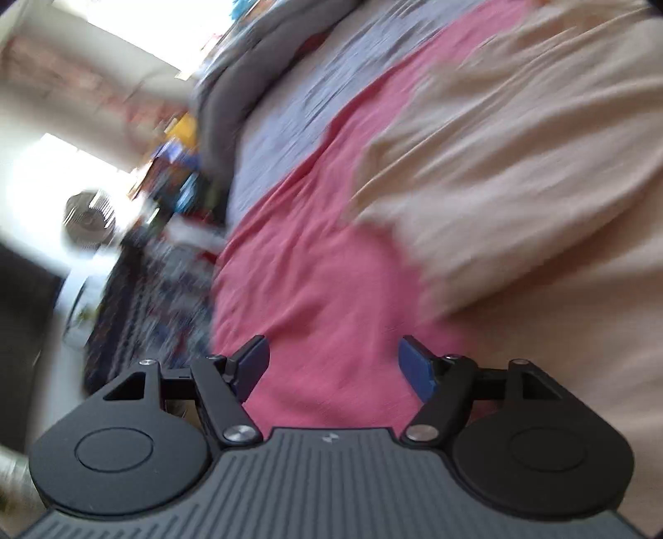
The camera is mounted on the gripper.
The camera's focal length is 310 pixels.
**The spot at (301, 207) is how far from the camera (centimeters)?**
28.4 cm

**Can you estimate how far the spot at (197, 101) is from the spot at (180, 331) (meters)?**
0.820 m

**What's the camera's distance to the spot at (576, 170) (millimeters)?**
103 mm

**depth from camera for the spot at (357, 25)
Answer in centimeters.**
47.4 cm

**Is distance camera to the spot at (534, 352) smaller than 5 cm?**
No

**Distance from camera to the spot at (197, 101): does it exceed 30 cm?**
Yes

